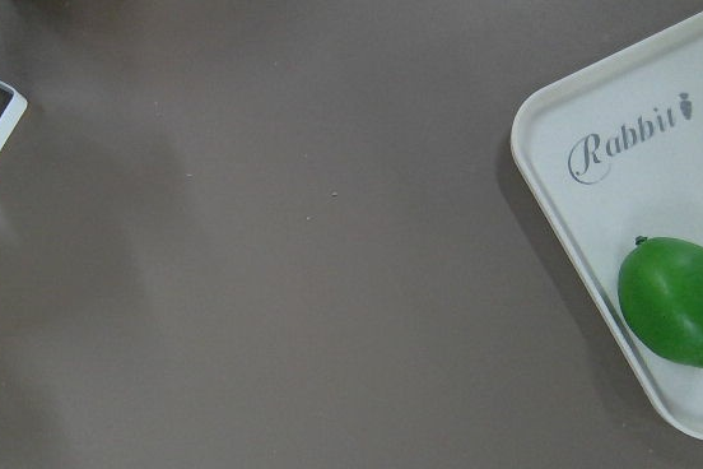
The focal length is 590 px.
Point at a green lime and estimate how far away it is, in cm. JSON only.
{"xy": [670, 300], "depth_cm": 29.9}
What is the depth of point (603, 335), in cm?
33.8
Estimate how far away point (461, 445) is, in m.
0.333
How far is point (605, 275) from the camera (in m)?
0.340
